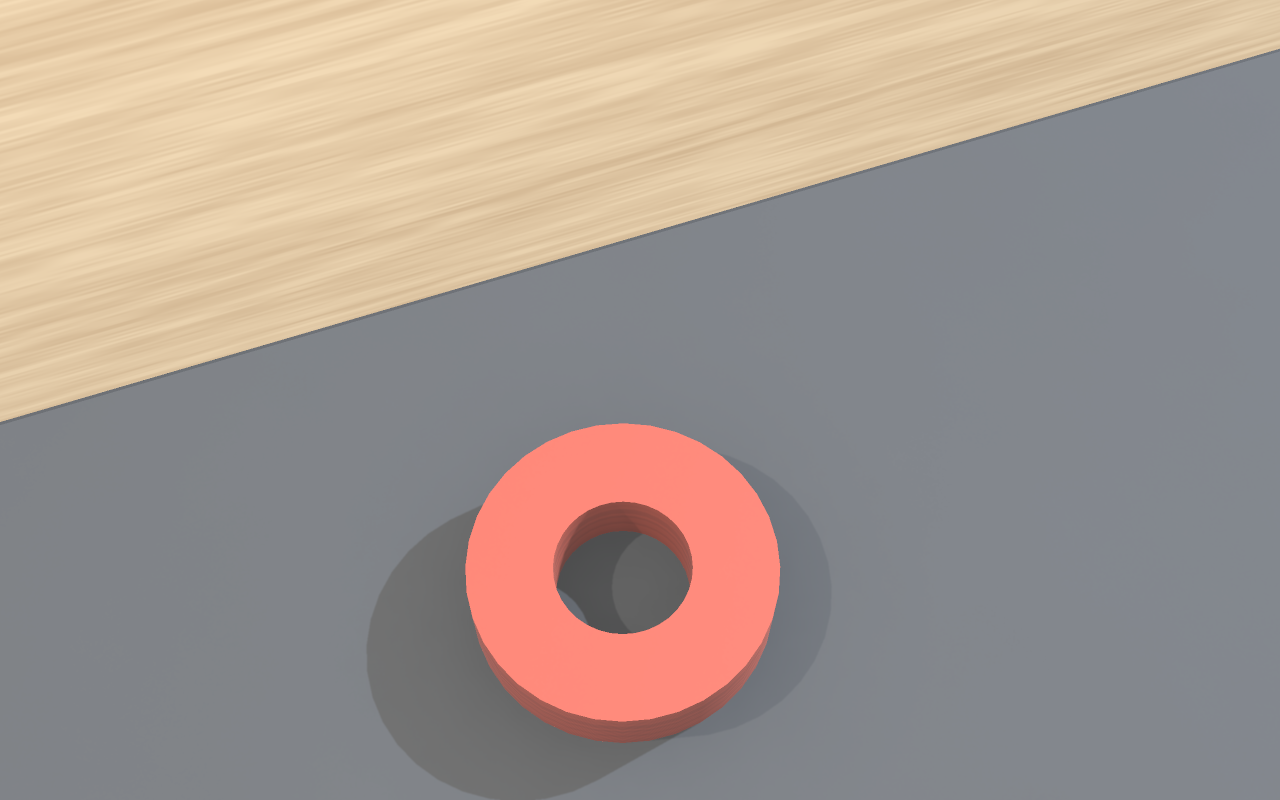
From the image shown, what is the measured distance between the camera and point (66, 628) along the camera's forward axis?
413mm

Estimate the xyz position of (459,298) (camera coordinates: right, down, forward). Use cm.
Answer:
(-4.6, -2.6, 45.1)

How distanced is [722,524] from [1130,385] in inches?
4.55

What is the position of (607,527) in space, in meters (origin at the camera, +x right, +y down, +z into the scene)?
(-0.008, 0.031, 0.420)

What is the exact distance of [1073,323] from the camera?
0.45 meters

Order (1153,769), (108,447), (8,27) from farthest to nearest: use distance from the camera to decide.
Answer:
(8,27), (108,447), (1153,769)

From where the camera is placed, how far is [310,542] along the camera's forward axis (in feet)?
1.39

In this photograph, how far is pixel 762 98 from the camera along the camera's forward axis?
0.97 meters

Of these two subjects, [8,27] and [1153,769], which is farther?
[8,27]

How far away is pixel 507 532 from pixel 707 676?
0.06m

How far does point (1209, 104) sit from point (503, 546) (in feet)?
0.76

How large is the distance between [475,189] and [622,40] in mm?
129

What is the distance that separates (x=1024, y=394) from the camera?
1.444ft

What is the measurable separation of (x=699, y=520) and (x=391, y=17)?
1.525ft

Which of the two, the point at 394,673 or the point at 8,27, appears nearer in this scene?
the point at 394,673

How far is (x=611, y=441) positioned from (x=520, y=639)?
0.172ft

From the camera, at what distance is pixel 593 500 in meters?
0.41

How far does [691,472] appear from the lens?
41.0cm

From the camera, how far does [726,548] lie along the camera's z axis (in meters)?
0.40

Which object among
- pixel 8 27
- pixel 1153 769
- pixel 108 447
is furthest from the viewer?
pixel 8 27

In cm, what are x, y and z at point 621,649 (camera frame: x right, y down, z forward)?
(-0.4, 5.6, 39.1)

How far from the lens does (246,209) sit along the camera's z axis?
2.947 feet
